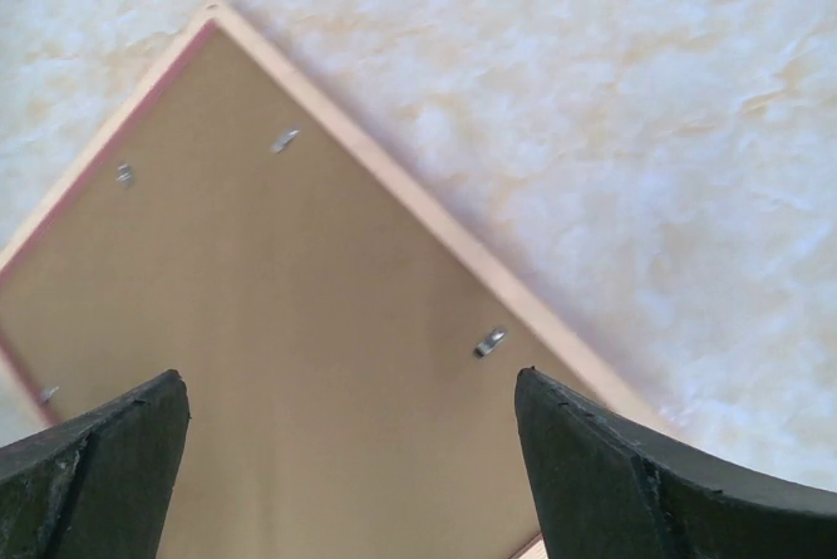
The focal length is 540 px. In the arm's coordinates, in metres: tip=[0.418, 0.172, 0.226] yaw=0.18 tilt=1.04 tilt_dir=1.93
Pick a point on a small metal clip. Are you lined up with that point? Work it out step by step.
Small metal clip: at (496, 336)
Where the gripper would land if lowered straight down: (453, 382)
Offset right in the picture ≈ 0.028 m
Offset up in the picture ≈ 0.029 m
Picture right, in the arm's axes = (cos(yaw), sin(yaw)) = (cos(0.18), sin(0.18)) = (0.984, 0.179)
Picture up, in the arm's axes = (-sin(yaw), cos(yaw)) = (-0.179, 0.984)
Move = offset right * picture right + offset up * picture up = 0.028 * (0.984, 0.179) + 0.029 * (-0.179, 0.984) = (0.022, 0.034) m
New position = tip + move = (0.418, 0.172) + (0.022, 0.034) = (0.440, 0.206) m
Distance to move = sqrt(0.022^2 + 0.034^2) = 0.040 m
Lined up (within 0.02 m)? 0.040 >= 0.02, so no
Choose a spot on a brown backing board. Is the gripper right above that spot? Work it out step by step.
Brown backing board: at (256, 270)
Where the gripper would land if lowered straight down: (453, 382)
Offset right in the picture ≈ -0.138 m
Offset up in the picture ≈ 0.079 m
Picture right, in the arm's axes = (cos(yaw), sin(yaw)) = (cos(0.18), sin(0.18)) = (0.984, 0.179)
Picture up, in the arm's axes = (-sin(yaw), cos(yaw)) = (-0.179, 0.984)
Move = offset right * picture right + offset up * picture up = -0.138 * (0.984, 0.179) + 0.079 * (-0.179, 0.984) = (-0.150, 0.053) m
New position = tip + move = (0.418, 0.172) + (-0.150, 0.053) = (0.268, 0.225) m
Distance to move = sqrt((-0.150)^2 + 0.053^2) = 0.159 m
Lined up (within 0.02 m)? 0.159 >= 0.02, so no
